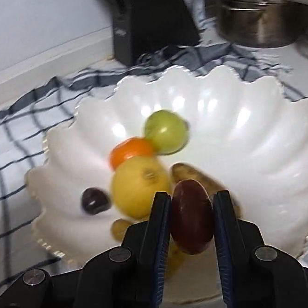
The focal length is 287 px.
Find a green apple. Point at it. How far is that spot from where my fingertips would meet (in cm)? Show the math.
Where the fingertips would meet: pixel (193, 203), depth ≈ 12.9 cm
Green apple: pixel (167, 130), depth ≈ 29.8 cm
Forward = object depth − fingertip depth = 29.8 − 12.9 = 16.9 cm
Right of the fingertips ≈ -2.6 cm
Down from the fingertips ≈ -3.0 cm
Straight-line distance = √(forward² + right² + down²) = √(16.9² + (-2.6)² + (-3.0)²) = 17.4 cm
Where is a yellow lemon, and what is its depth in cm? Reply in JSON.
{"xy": [141, 186], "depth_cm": 21.9}
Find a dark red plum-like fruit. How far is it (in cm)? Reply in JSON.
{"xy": [192, 217], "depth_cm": 10.9}
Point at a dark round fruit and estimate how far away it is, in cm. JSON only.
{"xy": [95, 200], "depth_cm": 25.2}
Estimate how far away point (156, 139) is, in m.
0.298
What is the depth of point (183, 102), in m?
0.353
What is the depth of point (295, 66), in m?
0.492
